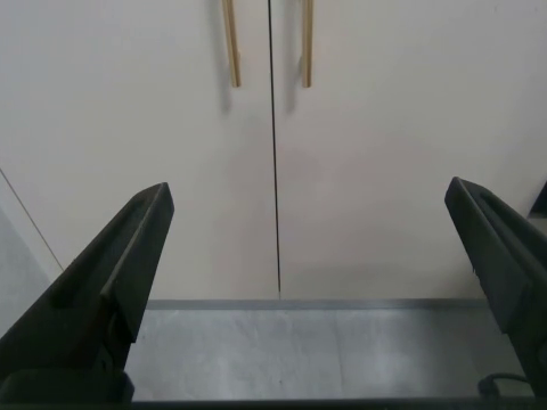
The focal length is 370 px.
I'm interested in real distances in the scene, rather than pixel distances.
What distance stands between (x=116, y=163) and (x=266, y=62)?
262mm

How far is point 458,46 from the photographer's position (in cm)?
41.9

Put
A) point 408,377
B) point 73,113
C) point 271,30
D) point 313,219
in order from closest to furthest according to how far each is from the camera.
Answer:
point 271,30, point 73,113, point 313,219, point 408,377

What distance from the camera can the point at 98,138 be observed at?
0.512 meters

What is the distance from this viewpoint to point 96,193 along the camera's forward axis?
0.576 meters

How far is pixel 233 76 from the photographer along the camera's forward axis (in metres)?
0.427

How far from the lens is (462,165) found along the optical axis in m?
0.529

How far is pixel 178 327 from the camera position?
2.833 feet

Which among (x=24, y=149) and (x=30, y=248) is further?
(x=30, y=248)

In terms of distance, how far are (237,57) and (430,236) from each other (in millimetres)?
434

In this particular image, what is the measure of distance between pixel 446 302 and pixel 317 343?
0.316m

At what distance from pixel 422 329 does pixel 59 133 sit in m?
0.798

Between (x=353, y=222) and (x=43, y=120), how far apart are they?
1.541ft

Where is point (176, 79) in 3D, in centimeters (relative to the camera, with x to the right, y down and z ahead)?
(-11.8, -15.2, 45.3)

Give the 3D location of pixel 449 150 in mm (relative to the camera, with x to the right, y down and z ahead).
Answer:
(245, -76, 513)

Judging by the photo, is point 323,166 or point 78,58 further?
point 323,166

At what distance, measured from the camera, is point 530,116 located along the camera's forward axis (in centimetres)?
47.6

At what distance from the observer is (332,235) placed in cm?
63.1

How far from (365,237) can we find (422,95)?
0.261 m

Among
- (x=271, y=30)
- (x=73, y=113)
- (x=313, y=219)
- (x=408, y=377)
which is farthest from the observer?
(x=408, y=377)

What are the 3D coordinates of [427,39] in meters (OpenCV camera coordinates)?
(0.173, -0.187, 0.415)

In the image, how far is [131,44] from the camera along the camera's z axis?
42.6 cm
